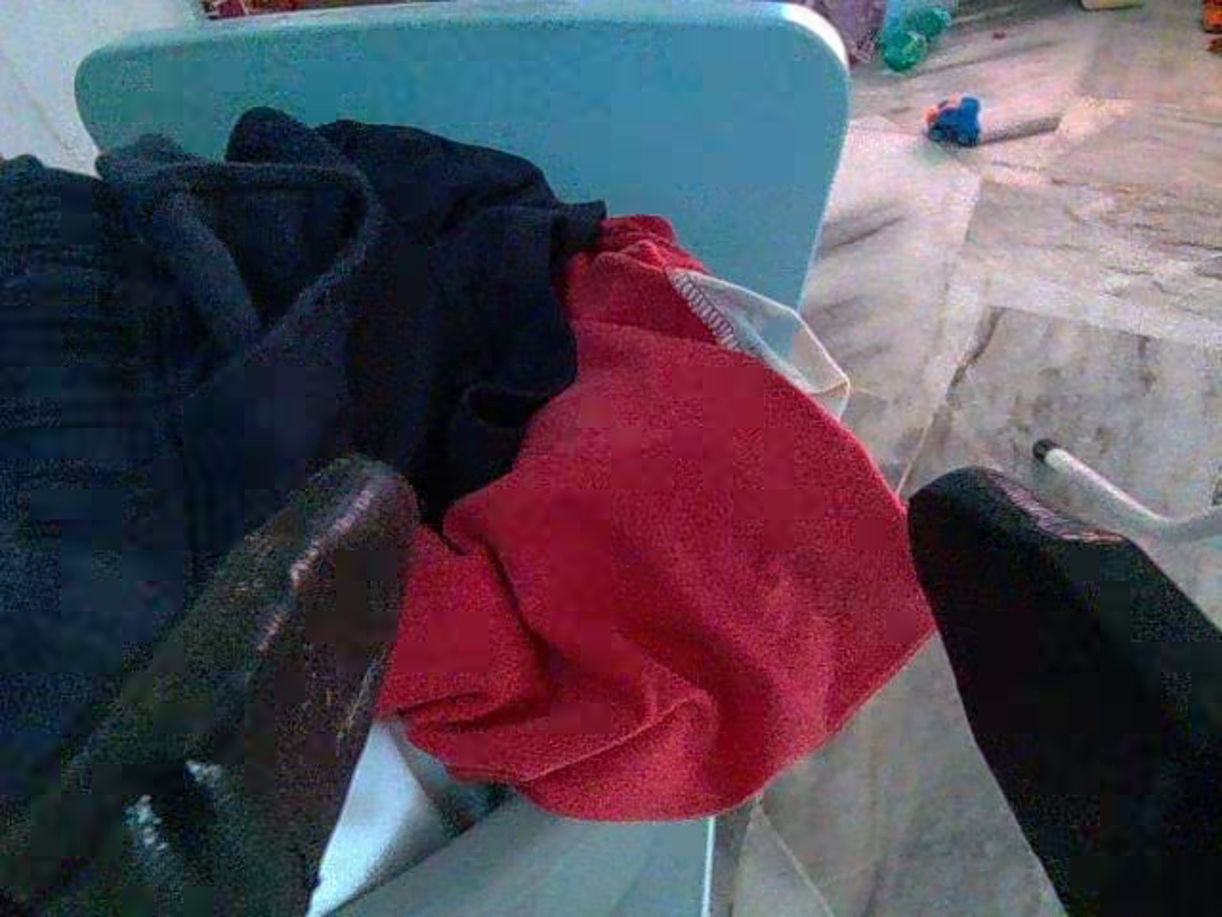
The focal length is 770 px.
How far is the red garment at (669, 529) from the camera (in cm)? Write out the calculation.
True size: about 11.4 cm
Endpoints: (439, 760), (805, 394)
Size in pixels = sqrt((805 - 439)^2 + (760 - 394)^2) = 518 px
Distance from the camera = focal length * true size / size in pixels = 770 * 11.4 / 518 = 16.9 cm
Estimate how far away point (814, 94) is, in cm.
29.9
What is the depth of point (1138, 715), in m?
0.062
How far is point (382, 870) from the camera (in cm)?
15.1
